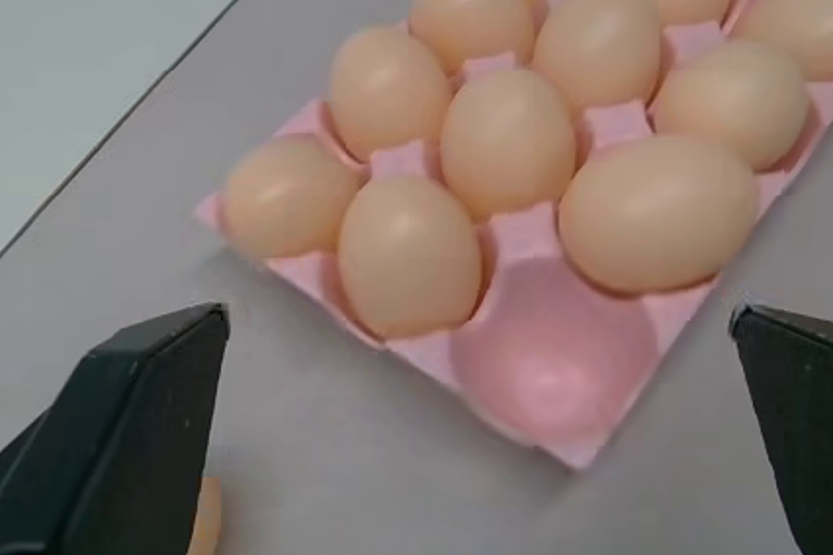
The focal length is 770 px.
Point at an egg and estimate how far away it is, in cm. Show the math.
Position in the image: (657, 210)
Edges: (560, 213), (757, 213)
Span in the image = 757 - 560 = 197 px
Real span ≈ 4.9 cm
Depth = focal length · real span / span in the image = 770 · 4.9 / 197 = 19.2 cm
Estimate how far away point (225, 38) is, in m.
0.321
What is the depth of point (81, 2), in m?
0.352
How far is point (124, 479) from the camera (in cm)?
6.9
